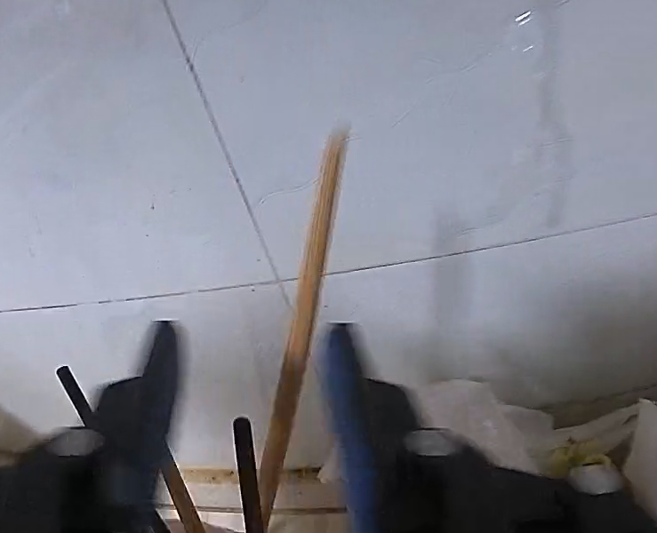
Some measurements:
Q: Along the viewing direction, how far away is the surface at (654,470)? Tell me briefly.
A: Around 21.2cm.
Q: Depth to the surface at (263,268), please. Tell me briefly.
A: Approximately 25.4cm.
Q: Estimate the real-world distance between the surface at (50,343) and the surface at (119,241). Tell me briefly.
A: My estimate is 11.7cm.
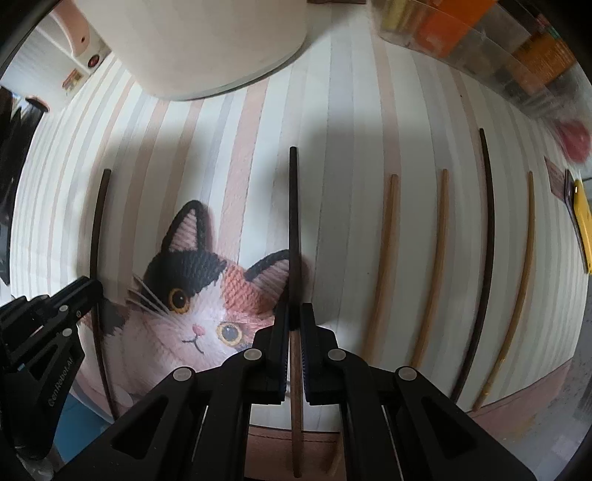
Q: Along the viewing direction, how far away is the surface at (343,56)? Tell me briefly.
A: Around 13.5cm.
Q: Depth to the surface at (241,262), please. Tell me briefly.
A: Approximately 13.6cm.
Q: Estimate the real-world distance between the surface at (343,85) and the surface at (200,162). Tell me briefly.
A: My estimate is 11.7cm.
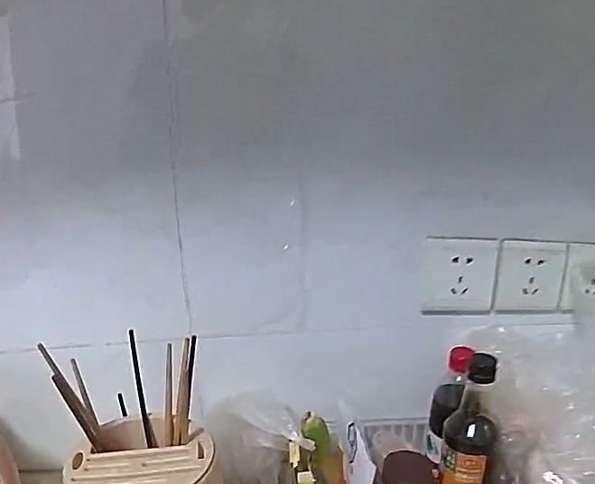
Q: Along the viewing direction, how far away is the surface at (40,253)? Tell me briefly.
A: Around 60.7cm.
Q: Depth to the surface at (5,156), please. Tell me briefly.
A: Approximately 57.2cm.
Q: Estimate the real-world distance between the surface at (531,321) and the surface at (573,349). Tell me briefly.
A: My estimate is 7.0cm.
